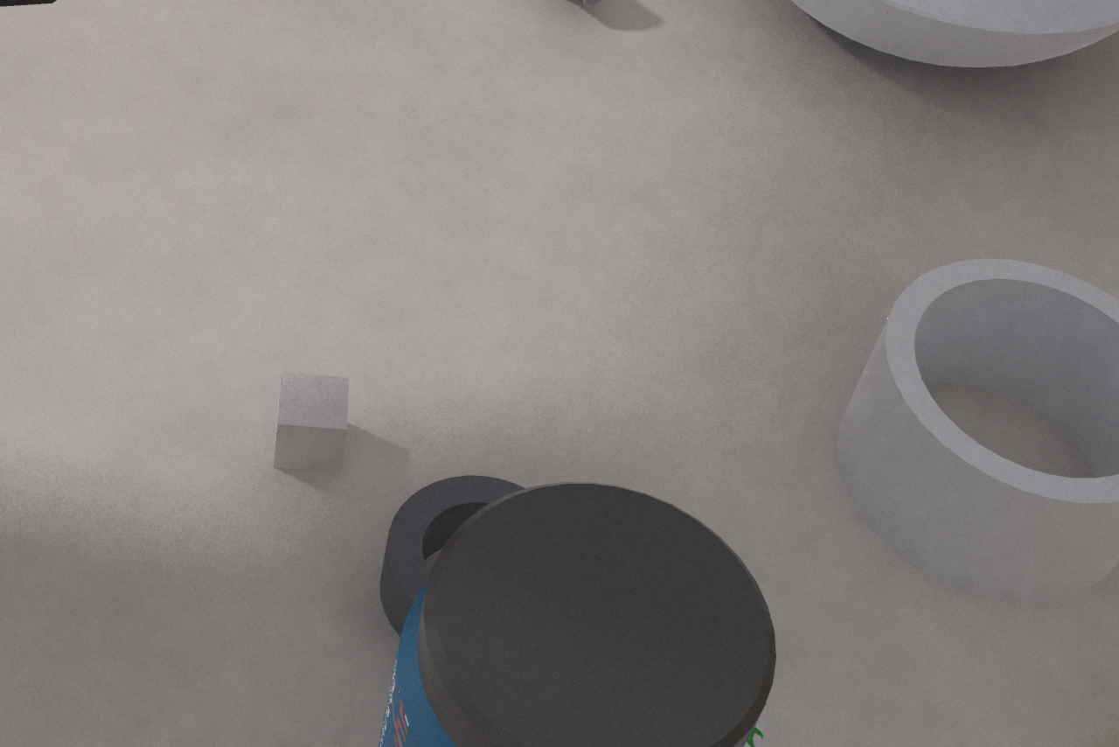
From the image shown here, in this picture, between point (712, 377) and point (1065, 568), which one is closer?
point (1065, 568)

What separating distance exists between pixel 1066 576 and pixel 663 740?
0.756ft

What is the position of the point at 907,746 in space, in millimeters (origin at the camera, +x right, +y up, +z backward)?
(93, -100, -477)

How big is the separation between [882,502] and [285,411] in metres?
0.17

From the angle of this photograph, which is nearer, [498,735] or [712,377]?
[498,735]

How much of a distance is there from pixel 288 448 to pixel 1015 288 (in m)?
0.22

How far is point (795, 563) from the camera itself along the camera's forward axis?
1.677 ft

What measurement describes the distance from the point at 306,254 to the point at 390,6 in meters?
0.13

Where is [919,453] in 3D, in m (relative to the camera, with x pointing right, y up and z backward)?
(0.100, -0.022, -0.495)

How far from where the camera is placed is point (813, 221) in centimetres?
61.2

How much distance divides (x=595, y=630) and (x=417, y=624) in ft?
0.12

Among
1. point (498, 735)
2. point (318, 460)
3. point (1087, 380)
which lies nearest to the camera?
point (498, 735)

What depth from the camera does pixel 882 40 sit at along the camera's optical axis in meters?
0.64

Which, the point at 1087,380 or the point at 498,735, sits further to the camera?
the point at 1087,380

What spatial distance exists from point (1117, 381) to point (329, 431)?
23.8cm

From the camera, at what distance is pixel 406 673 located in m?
0.34

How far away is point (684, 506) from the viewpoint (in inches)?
20.39

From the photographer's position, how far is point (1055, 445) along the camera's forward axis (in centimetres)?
56.1

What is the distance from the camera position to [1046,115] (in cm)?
67.6

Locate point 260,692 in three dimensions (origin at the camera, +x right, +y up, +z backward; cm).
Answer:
(-7.6, -8.1, -45.3)

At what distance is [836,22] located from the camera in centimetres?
64.6

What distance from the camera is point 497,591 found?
0.33 meters

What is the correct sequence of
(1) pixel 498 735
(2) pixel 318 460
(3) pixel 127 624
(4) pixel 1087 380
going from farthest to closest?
(4) pixel 1087 380 → (2) pixel 318 460 → (3) pixel 127 624 → (1) pixel 498 735
